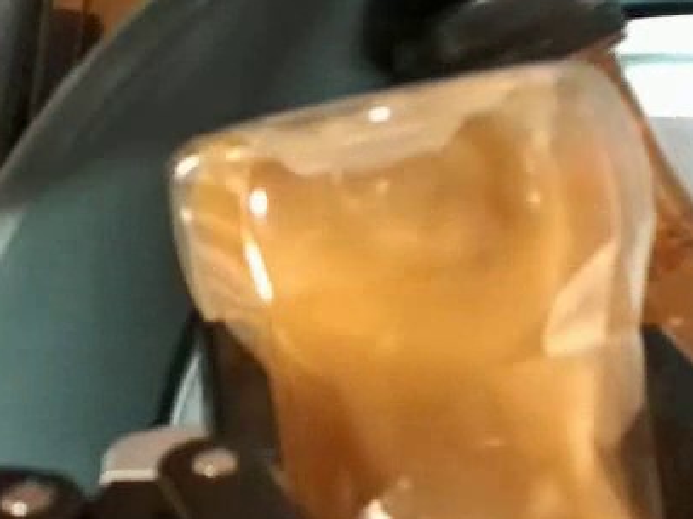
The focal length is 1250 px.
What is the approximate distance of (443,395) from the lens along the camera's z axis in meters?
0.18

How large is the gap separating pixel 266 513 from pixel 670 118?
18.0cm

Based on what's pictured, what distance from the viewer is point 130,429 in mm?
252

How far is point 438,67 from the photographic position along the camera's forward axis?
228 millimetres

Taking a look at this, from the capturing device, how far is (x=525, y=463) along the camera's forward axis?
172mm

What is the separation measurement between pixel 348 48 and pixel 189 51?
4.5 centimetres

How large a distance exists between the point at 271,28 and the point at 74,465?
0.09 m

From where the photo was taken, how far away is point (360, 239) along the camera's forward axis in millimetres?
182

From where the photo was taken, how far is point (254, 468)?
0.410 ft

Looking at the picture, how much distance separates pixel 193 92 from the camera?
0.21 meters

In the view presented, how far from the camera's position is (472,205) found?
0.18m

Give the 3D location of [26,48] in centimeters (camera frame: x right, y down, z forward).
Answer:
(-6.9, -4.5, 26.2)

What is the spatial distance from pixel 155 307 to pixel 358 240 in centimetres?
7.3

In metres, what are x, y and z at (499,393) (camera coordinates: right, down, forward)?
(0.021, 0.019, 0.175)

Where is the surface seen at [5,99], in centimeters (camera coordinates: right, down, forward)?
(-7.3, -3.4, 26.1)

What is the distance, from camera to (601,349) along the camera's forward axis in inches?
6.83
